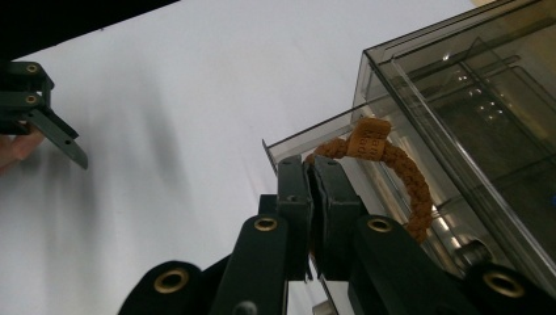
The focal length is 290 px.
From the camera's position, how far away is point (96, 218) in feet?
0.801

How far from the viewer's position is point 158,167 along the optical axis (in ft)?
0.844

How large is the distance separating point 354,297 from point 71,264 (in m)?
0.251

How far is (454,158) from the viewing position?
0.119m

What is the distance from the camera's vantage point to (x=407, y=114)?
13.3 centimetres

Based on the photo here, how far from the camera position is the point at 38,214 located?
25.3 cm

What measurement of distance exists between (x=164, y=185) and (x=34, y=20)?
1.075 ft

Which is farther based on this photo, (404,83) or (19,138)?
(19,138)

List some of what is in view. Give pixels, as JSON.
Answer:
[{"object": "drawer", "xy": [315, 138]}, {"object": "orange-brown braided bracelet", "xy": [396, 166]}]

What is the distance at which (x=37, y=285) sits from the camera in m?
0.227

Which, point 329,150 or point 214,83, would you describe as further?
point 214,83

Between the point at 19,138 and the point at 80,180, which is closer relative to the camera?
the point at 19,138

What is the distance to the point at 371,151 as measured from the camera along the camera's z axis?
92mm

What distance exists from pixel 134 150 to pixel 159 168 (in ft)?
0.116

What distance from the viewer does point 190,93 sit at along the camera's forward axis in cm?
28.7

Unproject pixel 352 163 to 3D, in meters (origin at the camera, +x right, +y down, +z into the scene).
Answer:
(0.062, 0.004, 0.234)

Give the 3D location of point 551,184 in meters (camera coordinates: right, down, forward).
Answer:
(0.186, 0.018, 0.192)

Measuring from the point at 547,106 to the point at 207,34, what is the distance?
0.310 m
